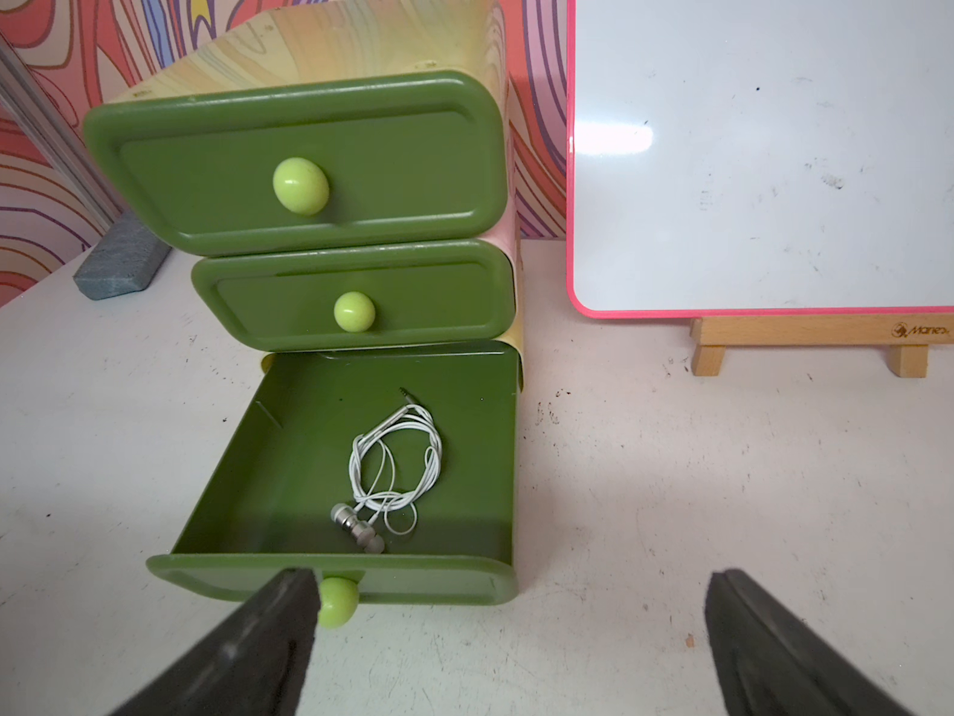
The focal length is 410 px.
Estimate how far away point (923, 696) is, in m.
0.20
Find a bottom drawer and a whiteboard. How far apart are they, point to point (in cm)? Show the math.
Bottom drawer: pixel (240, 470), depth ~ 28.9 cm
Whiteboard: pixel (838, 158), depth ~ 28.3 cm
Difference across the image ~ 46.8 cm
Depth difference = 28.9 - 28.3 = 0.6 cm
Total distance = sqrt(difference across the image**2 + depth difference**2) = sqrt(46.8**2 + 0.6**2) = 46.8 cm
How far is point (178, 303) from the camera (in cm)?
48.3
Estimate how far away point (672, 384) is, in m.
0.34
